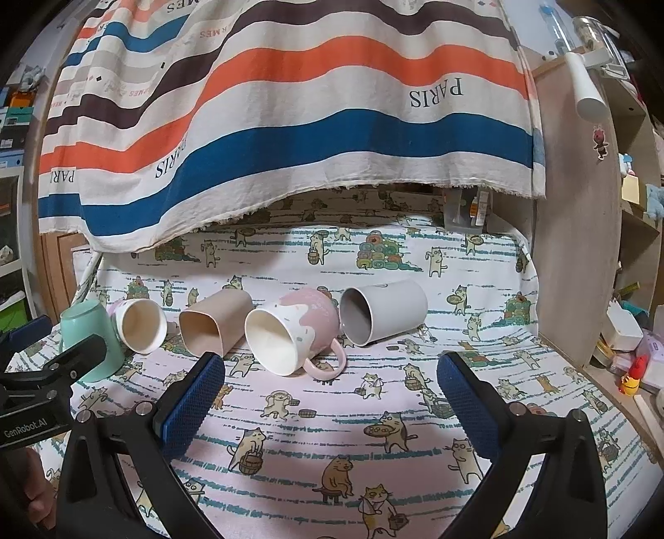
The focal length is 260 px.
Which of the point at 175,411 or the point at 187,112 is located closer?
the point at 175,411

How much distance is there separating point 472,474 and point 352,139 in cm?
38.5

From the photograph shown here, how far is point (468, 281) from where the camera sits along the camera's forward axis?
15.53 inches

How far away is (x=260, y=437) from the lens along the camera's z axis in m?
0.18

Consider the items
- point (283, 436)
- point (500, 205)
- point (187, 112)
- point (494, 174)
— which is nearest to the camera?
point (283, 436)

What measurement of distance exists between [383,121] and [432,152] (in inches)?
4.42

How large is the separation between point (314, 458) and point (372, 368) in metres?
0.14

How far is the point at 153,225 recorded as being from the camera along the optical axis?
1.122 ft

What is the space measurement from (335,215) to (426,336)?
27.6 centimetres

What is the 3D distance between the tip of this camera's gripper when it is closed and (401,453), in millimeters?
122

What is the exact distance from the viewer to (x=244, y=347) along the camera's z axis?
12.97 inches

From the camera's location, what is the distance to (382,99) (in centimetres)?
29.6

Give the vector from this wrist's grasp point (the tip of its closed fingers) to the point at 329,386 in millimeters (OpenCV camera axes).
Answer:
(-4, 78, 129)

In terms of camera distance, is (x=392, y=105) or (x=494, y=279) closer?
(x=392, y=105)

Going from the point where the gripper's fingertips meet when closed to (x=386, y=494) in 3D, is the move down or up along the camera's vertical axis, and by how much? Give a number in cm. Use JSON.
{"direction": "down", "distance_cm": 11.4}

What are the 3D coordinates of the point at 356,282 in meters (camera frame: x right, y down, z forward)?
(0.039, 0.004, 0.414)

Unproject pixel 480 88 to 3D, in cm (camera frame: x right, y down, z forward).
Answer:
(22.9, -29.6, 25.8)

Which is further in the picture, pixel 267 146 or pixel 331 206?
pixel 331 206

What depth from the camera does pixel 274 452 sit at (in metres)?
0.17

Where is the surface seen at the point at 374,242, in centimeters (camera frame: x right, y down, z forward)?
(6.6, -5.9, 39.7)

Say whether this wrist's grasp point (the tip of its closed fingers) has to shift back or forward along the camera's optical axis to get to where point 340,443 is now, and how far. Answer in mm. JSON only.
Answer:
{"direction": "forward", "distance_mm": 52}

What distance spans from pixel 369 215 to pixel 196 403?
17.76 inches

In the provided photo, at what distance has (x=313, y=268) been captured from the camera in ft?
1.35

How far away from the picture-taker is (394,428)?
195mm

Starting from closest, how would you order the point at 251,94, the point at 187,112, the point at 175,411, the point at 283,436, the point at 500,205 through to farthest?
the point at 175,411, the point at 283,436, the point at 251,94, the point at 187,112, the point at 500,205

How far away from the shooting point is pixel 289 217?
47.7cm

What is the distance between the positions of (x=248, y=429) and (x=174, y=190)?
12.74 inches
